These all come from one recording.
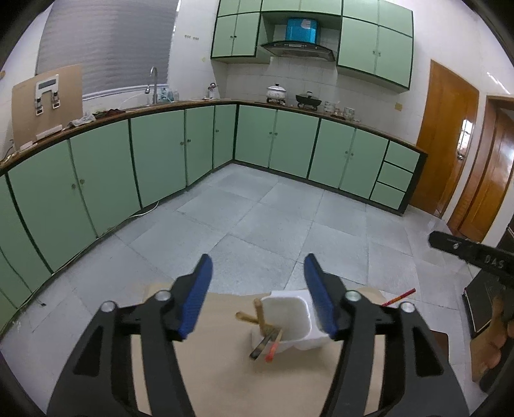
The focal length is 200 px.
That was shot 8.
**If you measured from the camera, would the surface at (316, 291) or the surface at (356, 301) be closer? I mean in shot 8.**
The surface at (356, 301) is closer.

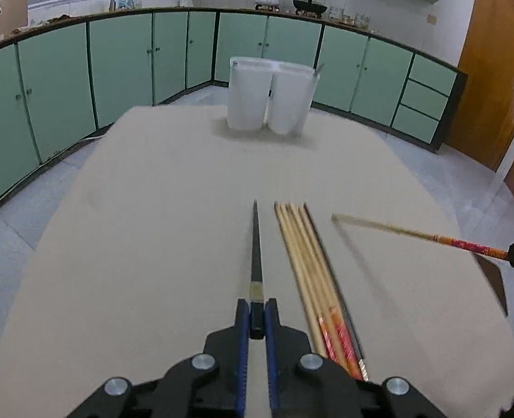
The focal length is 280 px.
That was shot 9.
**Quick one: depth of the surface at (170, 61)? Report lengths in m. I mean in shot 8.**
It's about 1.47 meters away.

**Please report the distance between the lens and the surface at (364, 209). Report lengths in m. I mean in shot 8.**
Close to 1.85 meters.

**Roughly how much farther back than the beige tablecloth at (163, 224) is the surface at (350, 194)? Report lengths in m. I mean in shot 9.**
The surface at (350, 194) sits 0.09 meters further back.

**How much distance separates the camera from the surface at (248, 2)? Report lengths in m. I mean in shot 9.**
It's about 2.32 meters away.

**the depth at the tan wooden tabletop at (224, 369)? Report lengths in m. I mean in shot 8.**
Maybe 0.25 meters.

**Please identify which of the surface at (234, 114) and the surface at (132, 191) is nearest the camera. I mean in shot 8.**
The surface at (132, 191), it seems.

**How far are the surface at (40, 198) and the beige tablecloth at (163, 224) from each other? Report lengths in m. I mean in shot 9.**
About 1.18 meters apart.

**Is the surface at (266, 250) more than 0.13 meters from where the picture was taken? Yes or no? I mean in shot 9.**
Yes

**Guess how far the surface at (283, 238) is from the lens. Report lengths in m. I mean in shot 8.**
It's roughly 1.35 meters from the lens.

